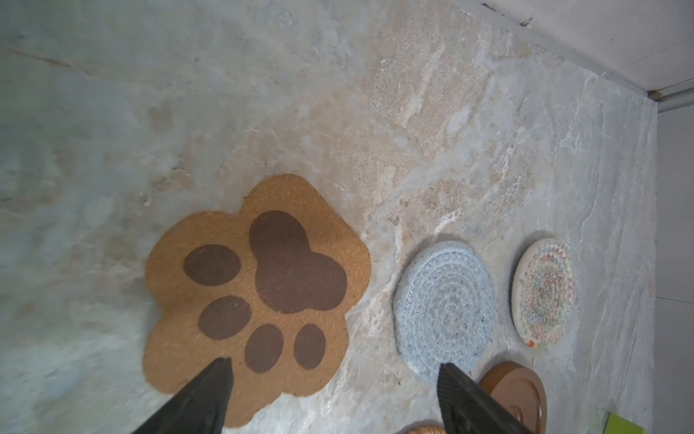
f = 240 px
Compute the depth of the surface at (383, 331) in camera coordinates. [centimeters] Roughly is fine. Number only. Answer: 17
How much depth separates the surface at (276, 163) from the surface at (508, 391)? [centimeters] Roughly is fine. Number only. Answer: 8
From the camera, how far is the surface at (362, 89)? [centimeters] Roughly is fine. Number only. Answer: 16
